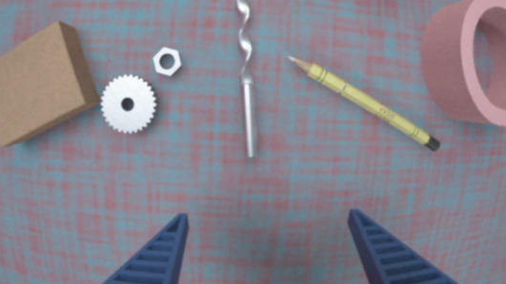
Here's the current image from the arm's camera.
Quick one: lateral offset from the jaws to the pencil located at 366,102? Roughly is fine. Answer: 3 in right
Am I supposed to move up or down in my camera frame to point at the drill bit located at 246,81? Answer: Up
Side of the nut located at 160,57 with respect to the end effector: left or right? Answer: Left
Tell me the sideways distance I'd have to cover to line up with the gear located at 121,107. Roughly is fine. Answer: 4 in left
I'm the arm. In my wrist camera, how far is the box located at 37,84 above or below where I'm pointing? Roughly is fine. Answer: 2 in up
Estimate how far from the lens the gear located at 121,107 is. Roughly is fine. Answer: About 7 in
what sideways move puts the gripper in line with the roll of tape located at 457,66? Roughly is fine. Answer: 5 in right
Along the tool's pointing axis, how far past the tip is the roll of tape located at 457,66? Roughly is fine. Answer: About 2 in
